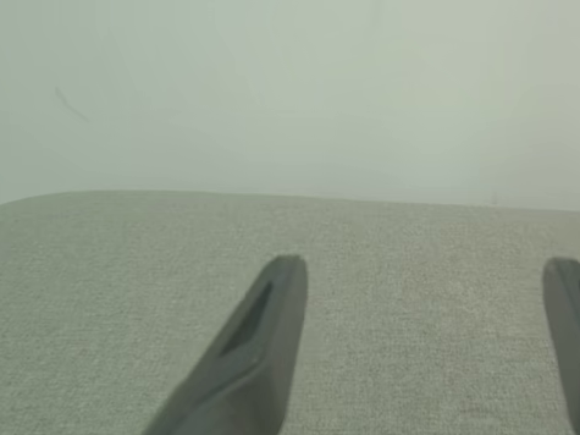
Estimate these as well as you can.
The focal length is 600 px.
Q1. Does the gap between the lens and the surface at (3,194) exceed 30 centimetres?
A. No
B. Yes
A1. B.

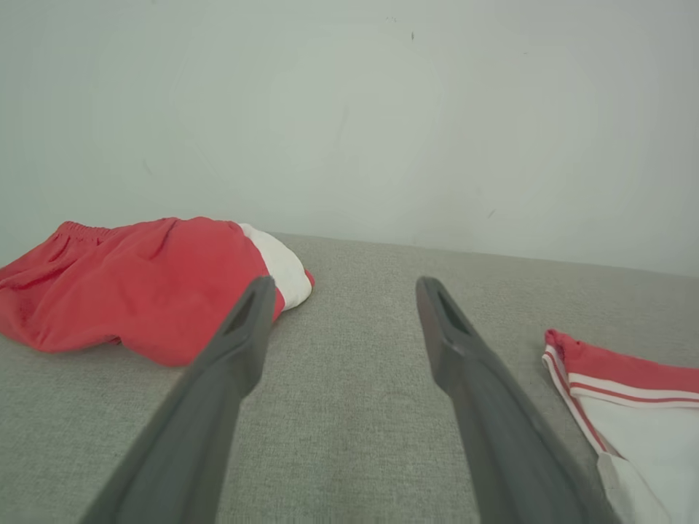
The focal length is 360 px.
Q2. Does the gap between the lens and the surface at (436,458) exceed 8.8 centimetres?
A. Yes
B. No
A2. A.

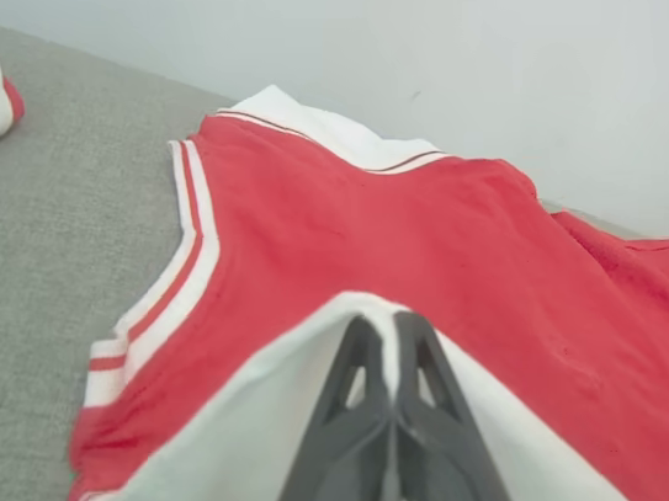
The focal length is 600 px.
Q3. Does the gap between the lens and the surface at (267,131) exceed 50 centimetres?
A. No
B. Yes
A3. A.

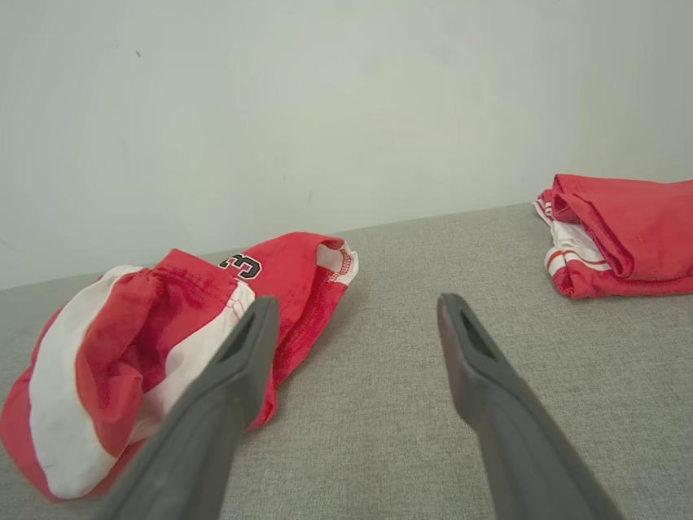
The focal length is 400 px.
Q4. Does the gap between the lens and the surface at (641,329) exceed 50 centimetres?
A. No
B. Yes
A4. A.

